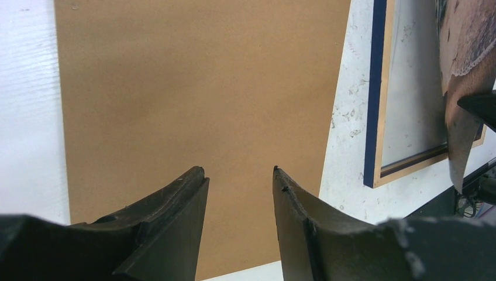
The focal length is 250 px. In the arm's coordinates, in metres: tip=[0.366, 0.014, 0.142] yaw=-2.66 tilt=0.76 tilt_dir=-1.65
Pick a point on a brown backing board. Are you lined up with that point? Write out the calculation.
Brown backing board: pixel (199, 79)
Where the gripper would land if it went straight down: (186, 130)
Offset right in the picture ~ 0.016 m
Offset up in the picture ~ 0.052 m
Picture right, in the arm's axes = (cos(yaw), sin(yaw)) = (cos(-2.66), sin(-2.66)) = (-0.886, -0.463)
Picture up, in the arm's axes = (-sin(yaw), cos(yaw)) = (0.463, -0.886)
Move = offset right * picture right + offset up * picture up = 0.016 * (-0.886, -0.463) + 0.052 * (0.463, -0.886) = (0.010, -0.053) m
Goal = tip + move = (0.366, 0.014) + (0.010, -0.053) = (0.376, -0.039) m
Distance to move = sqrt(0.010**2 + (-0.053)**2) = 0.054 m
Lined up (within 0.02 m)? 0.054 >= 0.02, so no
